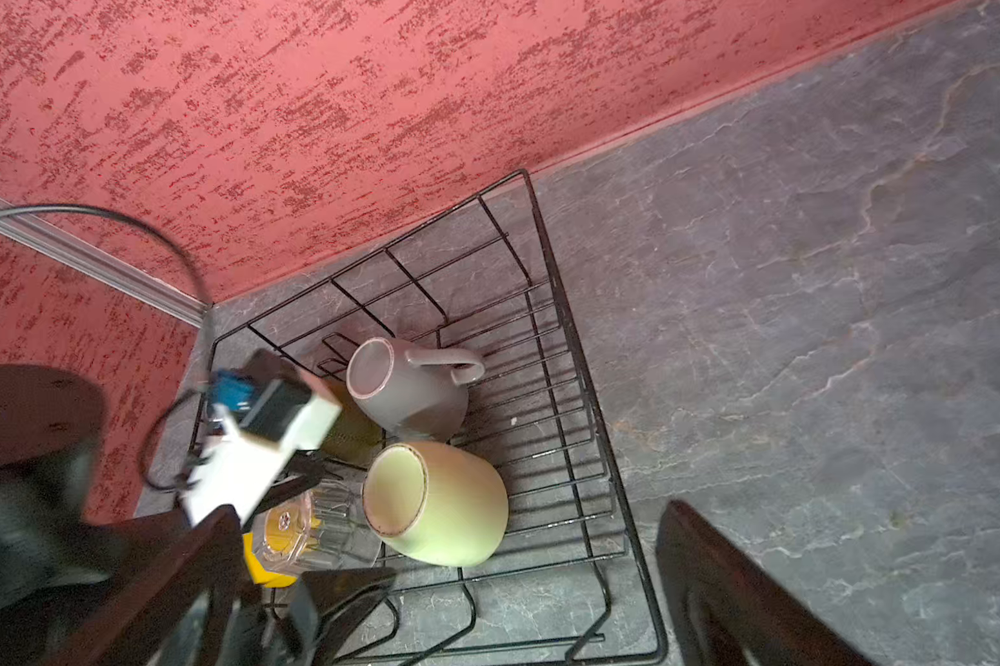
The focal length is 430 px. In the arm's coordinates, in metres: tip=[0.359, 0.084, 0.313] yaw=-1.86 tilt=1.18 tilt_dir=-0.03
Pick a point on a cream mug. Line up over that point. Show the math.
Cream mug: pixel (441, 501)
Where the gripper would land: (680, 601)
Error right in the image ≈ -0.117 m
Error up in the image ≈ 0.051 m
Image right, in the arm's axes = (cos(yaw), sin(yaw)) = (cos(-1.86), sin(-1.86)) = (-0.285, -0.958)
Image up, in the arm's axes = (-sin(yaw), cos(yaw)) = (0.958, -0.285)
Move = error right × image right + error up × image up = -0.117 × (-0.285, -0.958) + 0.051 × (0.958, -0.285) = (0.082, 0.098) m
Target = tip + move = (0.359, 0.084) + (0.082, 0.098) = (0.441, 0.182) m
Length of the move = √(0.082² + 0.098²) = 0.128 m
Lined up before moving (within 0.02 m)? 0.128 ≥ 0.02, so no
